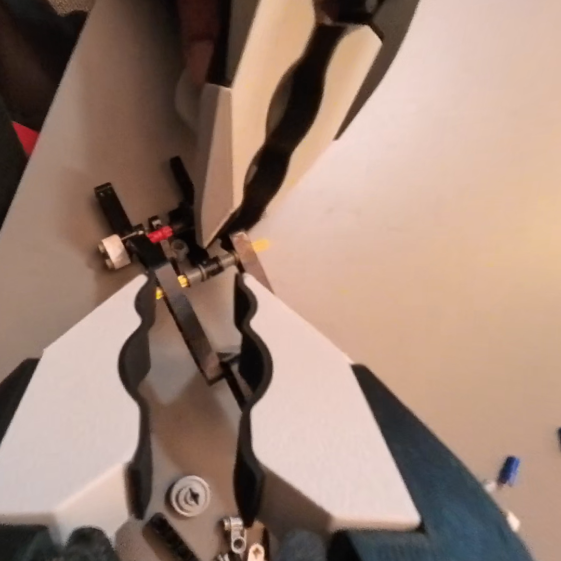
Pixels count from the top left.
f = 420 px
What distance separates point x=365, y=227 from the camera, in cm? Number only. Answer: 24.7
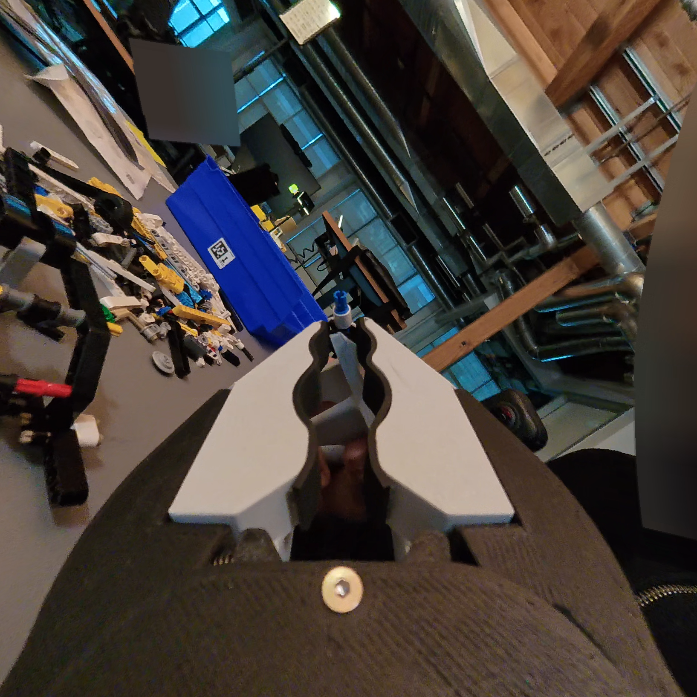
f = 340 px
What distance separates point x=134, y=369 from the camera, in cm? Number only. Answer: 21.5
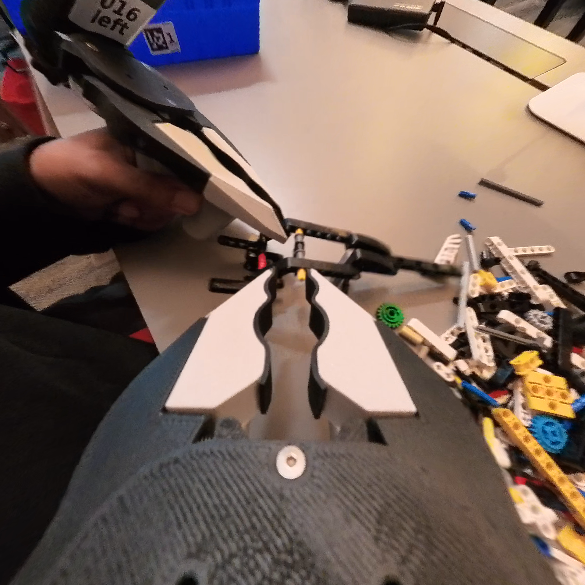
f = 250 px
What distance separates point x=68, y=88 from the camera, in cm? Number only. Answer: 32.2
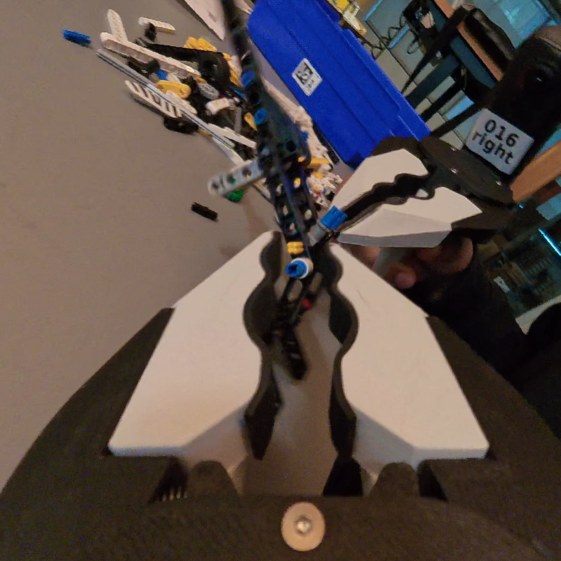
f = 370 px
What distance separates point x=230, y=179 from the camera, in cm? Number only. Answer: 16.2
